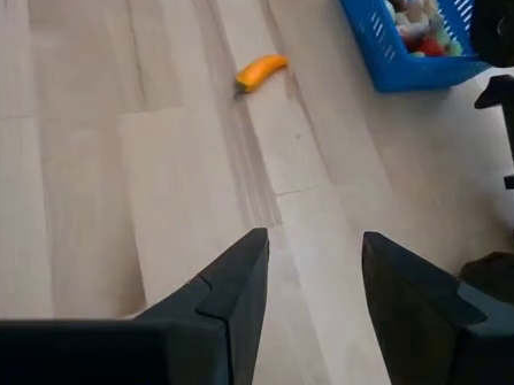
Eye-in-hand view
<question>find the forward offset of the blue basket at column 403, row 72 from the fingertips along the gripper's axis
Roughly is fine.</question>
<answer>0.21m</answer>
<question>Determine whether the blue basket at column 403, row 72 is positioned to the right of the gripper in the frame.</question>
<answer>yep</answer>
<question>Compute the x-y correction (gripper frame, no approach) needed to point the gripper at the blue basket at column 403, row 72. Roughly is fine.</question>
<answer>right: 0.08m and up: 0.03m</answer>
